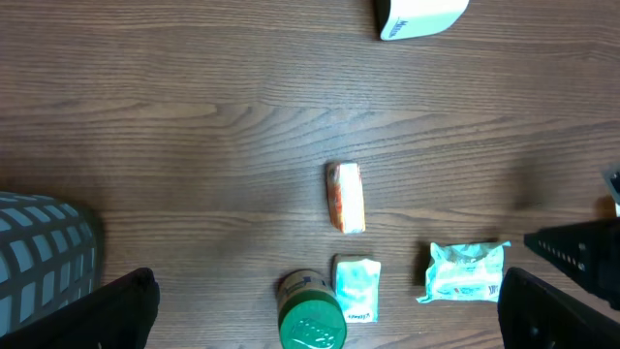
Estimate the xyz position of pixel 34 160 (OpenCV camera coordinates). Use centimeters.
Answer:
(-30.0, -1.6, 33.8)

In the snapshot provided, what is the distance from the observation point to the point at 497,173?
40.6cm

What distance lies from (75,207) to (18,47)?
183mm

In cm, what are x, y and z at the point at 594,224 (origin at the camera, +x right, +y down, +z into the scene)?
(27.4, 4.7, 30.1)

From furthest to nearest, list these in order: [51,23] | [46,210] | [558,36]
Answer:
[558,36], [51,23], [46,210]

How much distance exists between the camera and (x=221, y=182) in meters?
0.364

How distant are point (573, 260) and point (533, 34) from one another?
28.3cm

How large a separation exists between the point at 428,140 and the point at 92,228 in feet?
1.286

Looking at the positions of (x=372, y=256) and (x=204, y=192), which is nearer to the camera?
(x=204, y=192)

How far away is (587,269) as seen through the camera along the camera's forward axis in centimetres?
29.9

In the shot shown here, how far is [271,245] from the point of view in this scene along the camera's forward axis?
37.4 cm

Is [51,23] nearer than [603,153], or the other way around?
[51,23]

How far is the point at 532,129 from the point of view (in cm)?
40.9

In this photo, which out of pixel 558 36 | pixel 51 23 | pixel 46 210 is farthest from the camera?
pixel 558 36

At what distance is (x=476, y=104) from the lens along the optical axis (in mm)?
398

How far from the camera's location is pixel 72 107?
1.115ft

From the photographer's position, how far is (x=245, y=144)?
1.198 feet

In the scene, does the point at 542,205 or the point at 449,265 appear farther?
the point at 542,205

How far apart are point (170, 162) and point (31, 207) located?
0.129m

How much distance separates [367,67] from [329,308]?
0.273 metres

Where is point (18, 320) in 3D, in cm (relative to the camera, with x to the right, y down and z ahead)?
(-18.8, 9.3, 20.1)

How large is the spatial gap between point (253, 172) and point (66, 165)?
0.203 metres

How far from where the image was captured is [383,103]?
0.383 metres
